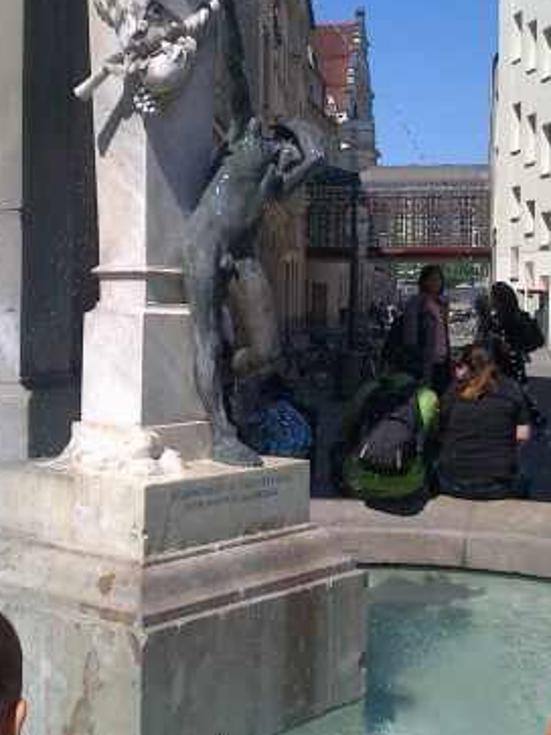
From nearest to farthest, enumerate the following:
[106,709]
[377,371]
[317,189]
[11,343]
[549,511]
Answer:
1. [106,709]
2. [11,343]
3. [549,511]
4. [377,371]
5. [317,189]

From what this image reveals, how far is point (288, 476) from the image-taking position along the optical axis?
4317 mm

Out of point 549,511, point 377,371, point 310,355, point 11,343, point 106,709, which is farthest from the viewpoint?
point 310,355

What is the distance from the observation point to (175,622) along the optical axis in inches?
143

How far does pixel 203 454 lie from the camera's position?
14.0ft

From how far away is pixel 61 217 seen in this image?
5.46 metres

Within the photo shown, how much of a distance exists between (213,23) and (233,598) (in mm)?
2053

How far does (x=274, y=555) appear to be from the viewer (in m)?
4.13

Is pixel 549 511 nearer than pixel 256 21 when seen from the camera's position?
Yes

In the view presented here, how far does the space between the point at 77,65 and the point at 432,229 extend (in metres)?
40.0

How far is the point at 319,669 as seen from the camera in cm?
420

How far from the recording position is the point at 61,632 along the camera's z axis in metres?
3.72

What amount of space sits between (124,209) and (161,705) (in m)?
1.72

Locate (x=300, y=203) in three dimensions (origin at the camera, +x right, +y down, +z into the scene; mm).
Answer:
(896, -5809, 40318)

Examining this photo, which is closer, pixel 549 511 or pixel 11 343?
pixel 11 343

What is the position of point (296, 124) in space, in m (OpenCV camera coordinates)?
(0.08, -0.94, 4.36)

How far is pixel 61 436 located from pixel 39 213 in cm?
105

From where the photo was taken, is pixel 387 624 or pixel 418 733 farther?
pixel 387 624

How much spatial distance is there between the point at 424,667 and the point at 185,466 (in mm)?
1479

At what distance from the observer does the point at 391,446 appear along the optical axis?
6340 millimetres

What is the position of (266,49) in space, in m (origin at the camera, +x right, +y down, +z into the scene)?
(-0.23, -7.99, 28.37)

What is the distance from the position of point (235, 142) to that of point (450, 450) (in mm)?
2992

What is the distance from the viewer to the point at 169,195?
4174 millimetres
